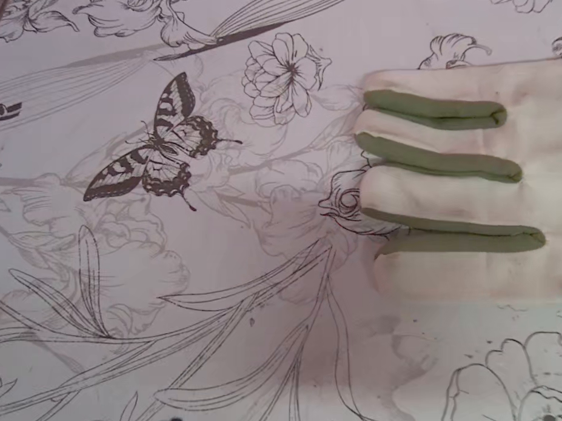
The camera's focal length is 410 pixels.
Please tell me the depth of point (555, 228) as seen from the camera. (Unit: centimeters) 18.5 centimeters
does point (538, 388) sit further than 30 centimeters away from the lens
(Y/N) N
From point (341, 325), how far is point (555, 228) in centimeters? 12.1 centimeters
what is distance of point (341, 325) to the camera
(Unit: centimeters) 20.6 centimeters
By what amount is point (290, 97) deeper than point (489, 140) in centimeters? 5.5 centimeters
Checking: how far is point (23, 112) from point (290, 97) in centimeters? 16.7 centimeters
